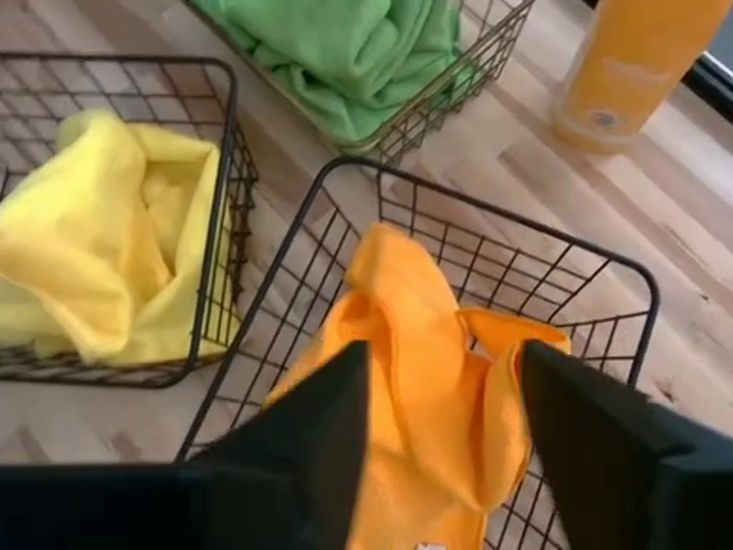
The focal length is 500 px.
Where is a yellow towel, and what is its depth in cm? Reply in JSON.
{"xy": [72, 277], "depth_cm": 30.0}
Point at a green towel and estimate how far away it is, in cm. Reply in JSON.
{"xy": [351, 52], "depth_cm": 37.0}
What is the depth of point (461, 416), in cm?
32.8
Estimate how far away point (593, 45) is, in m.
0.35
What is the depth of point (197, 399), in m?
0.40
